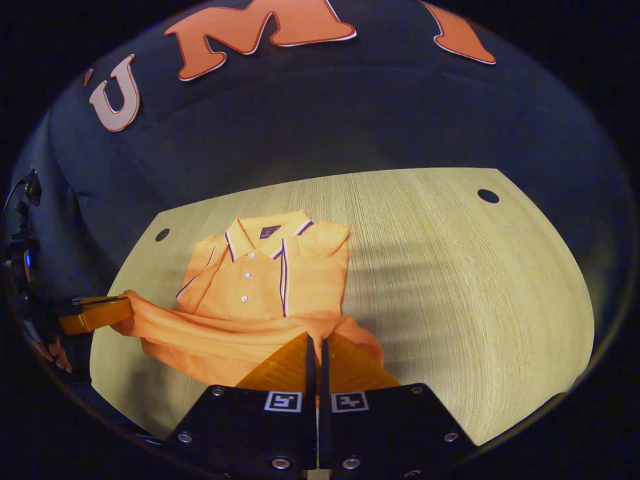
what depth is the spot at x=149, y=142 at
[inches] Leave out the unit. 14.2
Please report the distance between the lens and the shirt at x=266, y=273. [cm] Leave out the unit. 31.0
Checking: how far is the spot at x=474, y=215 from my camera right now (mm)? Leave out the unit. 307
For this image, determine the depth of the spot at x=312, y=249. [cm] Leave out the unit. 32.6
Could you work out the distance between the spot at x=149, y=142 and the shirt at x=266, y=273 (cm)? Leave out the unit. 49.9
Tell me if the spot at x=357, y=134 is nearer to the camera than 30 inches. Yes.
